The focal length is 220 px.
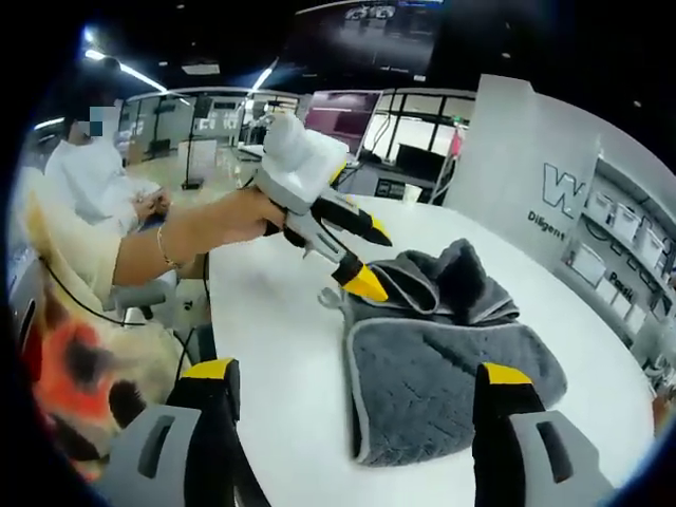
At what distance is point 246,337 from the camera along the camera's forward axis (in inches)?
8.09

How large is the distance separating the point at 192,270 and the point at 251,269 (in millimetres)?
470

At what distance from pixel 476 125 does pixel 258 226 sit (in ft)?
9.786

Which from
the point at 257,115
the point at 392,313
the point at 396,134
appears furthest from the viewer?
the point at 257,115

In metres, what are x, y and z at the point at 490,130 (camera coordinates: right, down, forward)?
(1.708, -1.598, 1.949)

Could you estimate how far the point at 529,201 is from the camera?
186.3 cm

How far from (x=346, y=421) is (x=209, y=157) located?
3.793 metres

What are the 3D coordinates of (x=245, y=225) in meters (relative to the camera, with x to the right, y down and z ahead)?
(-0.107, -0.039, 0.213)

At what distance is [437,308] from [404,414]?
0.582ft

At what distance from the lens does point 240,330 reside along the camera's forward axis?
0.210 metres

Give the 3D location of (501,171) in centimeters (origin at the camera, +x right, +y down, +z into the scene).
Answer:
(178.3, -106.9, 202.3)

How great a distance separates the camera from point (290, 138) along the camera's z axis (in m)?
0.176

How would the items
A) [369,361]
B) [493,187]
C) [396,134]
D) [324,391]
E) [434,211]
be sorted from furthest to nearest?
[396,134]
[493,187]
[434,211]
[369,361]
[324,391]

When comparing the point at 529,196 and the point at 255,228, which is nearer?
the point at 255,228

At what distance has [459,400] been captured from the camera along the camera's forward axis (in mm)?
171

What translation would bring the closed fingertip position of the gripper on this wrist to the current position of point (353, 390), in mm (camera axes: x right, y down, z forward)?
(-8, 55, 43)

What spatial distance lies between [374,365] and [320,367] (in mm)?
52

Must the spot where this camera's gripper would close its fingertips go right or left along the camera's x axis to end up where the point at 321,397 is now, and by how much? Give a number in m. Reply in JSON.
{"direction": "left", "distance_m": 0.036}

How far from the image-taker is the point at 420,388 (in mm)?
183

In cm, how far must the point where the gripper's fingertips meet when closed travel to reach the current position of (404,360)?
10.7

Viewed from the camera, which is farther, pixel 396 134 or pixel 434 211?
pixel 396 134

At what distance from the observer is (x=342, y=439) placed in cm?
13.9

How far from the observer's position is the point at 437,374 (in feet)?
0.659

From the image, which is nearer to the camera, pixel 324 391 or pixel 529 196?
pixel 324 391

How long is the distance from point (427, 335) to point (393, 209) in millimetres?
596

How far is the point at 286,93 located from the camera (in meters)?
4.430

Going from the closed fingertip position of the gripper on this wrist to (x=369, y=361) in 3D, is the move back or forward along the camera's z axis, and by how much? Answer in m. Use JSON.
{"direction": "forward", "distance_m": 0.076}
